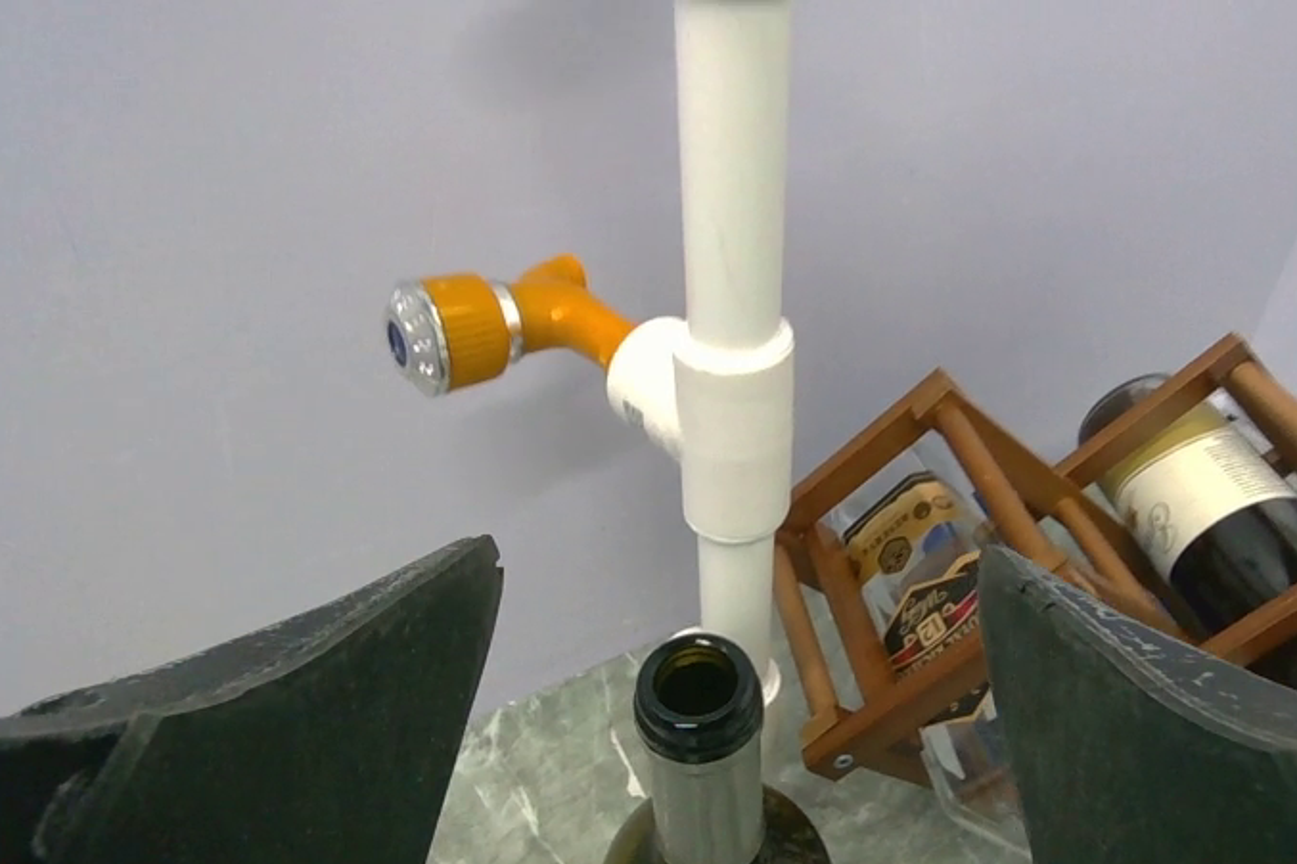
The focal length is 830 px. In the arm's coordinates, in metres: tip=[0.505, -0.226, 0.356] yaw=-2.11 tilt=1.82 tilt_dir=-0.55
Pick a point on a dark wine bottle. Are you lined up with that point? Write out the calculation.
Dark wine bottle: pixel (719, 853)
Where the gripper would land, going straight down: (743, 740)
Offset right in the picture ≈ -0.008 m
Offset up in the picture ≈ -0.001 m
Picture right, in the arm's axes = (cos(yaw), sin(yaw)) = (cos(-2.11), sin(-2.11)) = (-0.513, -0.858)
Picture up, in the arm's axes = (-sin(yaw), cos(yaw)) = (0.858, -0.513)
Move = offset right × picture right + offset up × picture up = -0.008 × (-0.513, -0.858) + (-0.001) × (0.858, -0.513) = (0.003, 0.007) m
Goal = tip + move = (0.505, -0.226) + (0.003, 0.007) = (0.508, -0.219) m
Distance to move = √(0.003² + 0.007²) = 0.008 m
Lined up (within 0.02 m)? 0.008 < 0.02, so yes
